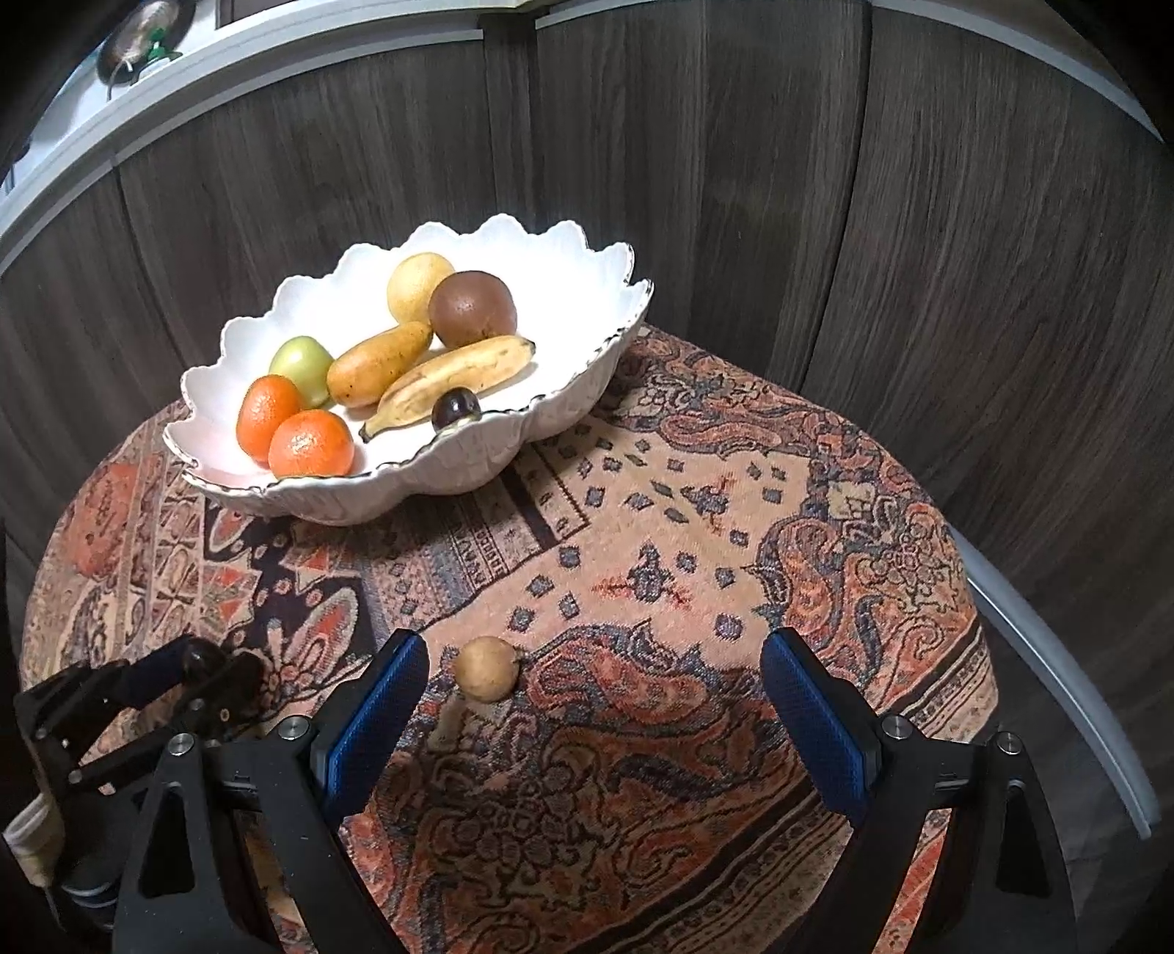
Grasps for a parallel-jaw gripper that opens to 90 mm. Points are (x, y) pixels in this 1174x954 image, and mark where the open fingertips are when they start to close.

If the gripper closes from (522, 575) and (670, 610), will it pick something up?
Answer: No

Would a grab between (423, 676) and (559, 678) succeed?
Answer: Yes

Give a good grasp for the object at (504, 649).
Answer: [[439, 711], [542, 641]]

